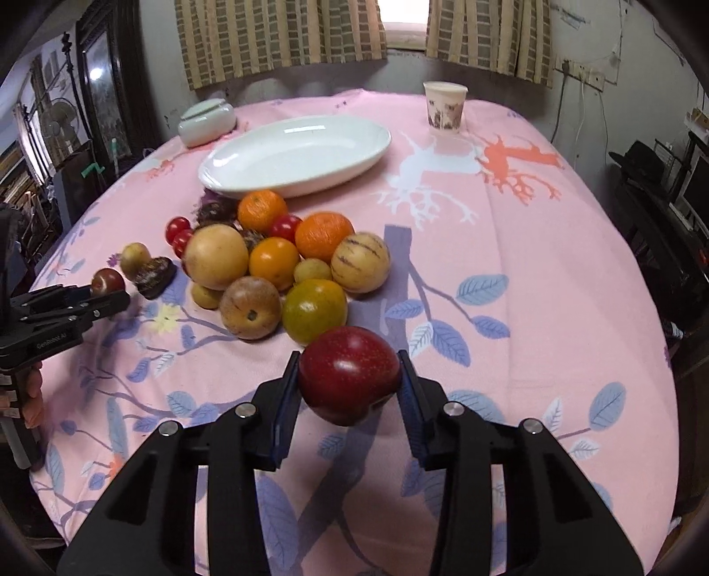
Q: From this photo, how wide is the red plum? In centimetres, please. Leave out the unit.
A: 3.8
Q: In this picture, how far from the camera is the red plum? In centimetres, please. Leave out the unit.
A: 9.0
